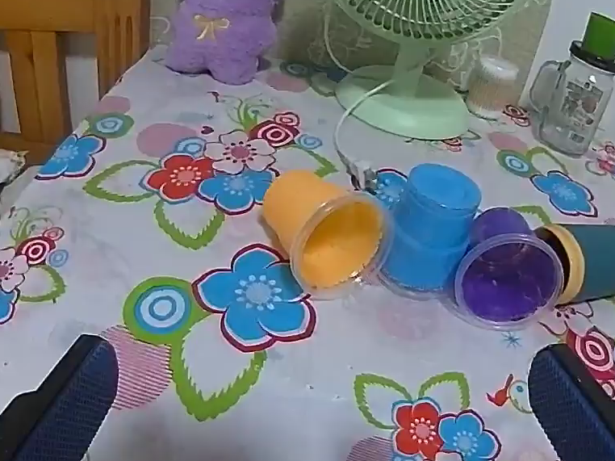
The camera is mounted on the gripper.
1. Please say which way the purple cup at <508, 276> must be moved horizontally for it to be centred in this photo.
Left.
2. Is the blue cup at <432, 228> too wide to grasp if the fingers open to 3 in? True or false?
False.
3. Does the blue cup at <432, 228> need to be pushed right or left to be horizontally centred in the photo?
Left.
